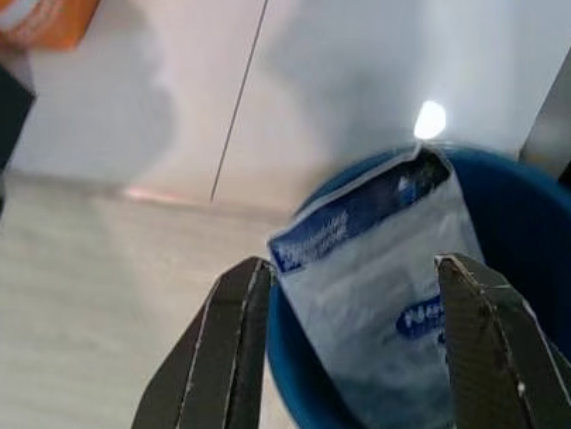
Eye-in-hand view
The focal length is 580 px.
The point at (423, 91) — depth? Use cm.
82.7 cm
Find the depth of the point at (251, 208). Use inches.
32.1 in
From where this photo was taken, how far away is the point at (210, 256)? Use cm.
80.1 cm
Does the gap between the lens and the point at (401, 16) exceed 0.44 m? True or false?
True
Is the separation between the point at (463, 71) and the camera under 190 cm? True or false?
True
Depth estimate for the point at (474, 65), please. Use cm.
82.5 cm
